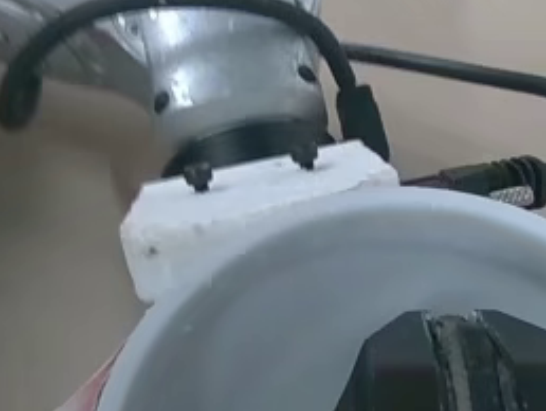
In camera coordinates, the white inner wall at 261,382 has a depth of 9.8cm.
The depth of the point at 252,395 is 9.8cm.
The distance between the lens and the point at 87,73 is 24.4cm.
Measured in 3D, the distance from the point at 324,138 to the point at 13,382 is 11.7cm.
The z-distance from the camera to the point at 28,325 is 25.9cm.
